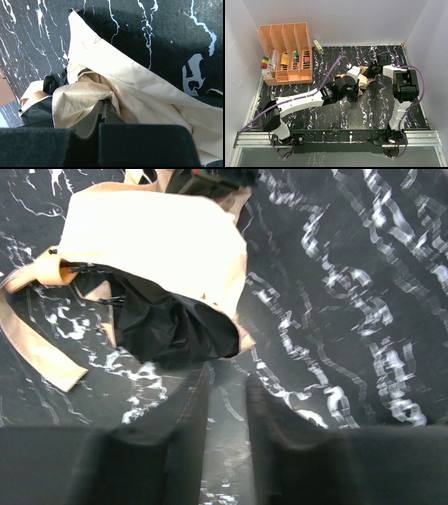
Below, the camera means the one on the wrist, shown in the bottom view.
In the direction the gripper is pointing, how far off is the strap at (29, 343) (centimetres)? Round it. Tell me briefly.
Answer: 11cm ahead.
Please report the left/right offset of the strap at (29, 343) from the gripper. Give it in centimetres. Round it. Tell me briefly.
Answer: Roughly 20cm left.
